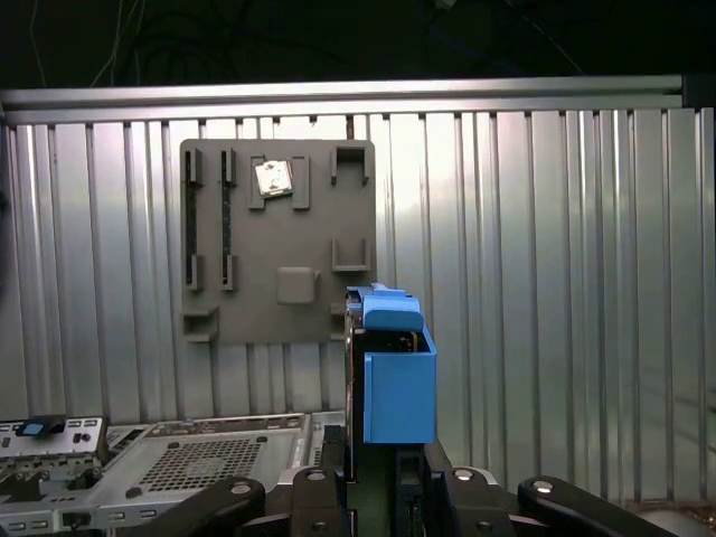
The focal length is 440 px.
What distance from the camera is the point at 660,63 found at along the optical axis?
1.36 m

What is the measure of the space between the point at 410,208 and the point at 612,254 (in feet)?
0.79

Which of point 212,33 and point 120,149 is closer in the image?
point 120,149

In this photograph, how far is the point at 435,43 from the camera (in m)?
1.32

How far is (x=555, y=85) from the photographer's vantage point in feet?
1.61

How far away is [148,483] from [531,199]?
0.46 m

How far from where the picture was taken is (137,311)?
18.84 inches

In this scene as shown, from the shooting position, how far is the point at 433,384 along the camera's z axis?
11.8cm

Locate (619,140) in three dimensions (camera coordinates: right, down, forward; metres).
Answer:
(0.297, -0.153, 0.499)

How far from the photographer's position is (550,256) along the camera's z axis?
49.9cm

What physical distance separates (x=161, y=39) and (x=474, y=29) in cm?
93.4

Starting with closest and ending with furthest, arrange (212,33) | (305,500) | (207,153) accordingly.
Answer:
(305,500), (207,153), (212,33)

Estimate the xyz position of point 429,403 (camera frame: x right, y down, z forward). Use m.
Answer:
(0.019, 0.034, 0.117)

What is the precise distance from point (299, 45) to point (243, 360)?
3.696ft

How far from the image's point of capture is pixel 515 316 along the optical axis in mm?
498

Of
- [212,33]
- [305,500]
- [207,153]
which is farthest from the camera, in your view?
[212,33]

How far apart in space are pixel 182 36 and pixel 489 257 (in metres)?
1.24

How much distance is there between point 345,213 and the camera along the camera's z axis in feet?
1.57

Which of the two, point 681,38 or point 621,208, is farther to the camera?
point 681,38

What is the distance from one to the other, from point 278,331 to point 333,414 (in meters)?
0.11

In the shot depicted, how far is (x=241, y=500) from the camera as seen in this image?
97mm

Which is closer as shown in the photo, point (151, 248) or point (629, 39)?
point (151, 248)

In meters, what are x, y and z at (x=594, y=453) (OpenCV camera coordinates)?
(0.274, 0.208, 0.507)
